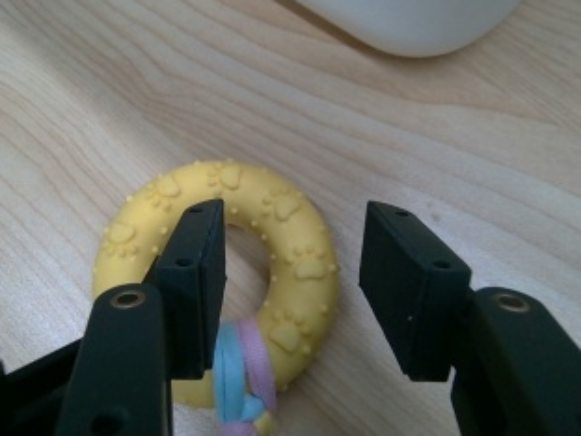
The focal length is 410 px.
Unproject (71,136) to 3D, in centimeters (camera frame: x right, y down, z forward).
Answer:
(-7.9, -2.9, 14.0)

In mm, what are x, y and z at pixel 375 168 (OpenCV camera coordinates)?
(28, -17, 138)

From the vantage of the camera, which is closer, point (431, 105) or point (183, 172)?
point (183, 172)

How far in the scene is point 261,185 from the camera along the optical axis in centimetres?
11.3

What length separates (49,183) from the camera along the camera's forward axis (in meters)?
0.135

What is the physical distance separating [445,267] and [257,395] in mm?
53

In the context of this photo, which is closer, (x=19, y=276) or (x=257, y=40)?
(x=19, y=276)

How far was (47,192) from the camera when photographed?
0.438ft

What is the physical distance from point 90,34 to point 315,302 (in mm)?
137

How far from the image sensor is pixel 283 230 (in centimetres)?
10.9

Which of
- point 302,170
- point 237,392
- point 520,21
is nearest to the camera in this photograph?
point 237,392

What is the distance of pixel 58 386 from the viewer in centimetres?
6.2

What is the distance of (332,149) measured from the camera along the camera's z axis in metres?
0.140

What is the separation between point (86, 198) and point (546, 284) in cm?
14.9

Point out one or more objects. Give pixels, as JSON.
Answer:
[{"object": "yellow ring toy", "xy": [291, 241]}]

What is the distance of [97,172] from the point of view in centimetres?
13.6

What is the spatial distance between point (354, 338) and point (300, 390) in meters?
0.022

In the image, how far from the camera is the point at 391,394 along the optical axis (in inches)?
4.61
